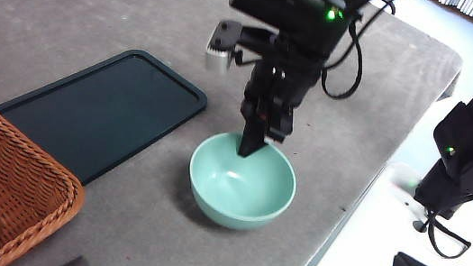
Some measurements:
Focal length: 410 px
The distance from the camera to the flat dark plate is 55.8 cm.
The z-distance from the camera to the wicker basket is 43.6 cm.
The real-world width of the teal bowl is close to 12.1 cm.
The distance from the camera to the teal bowl comes out to 50.1 cm.
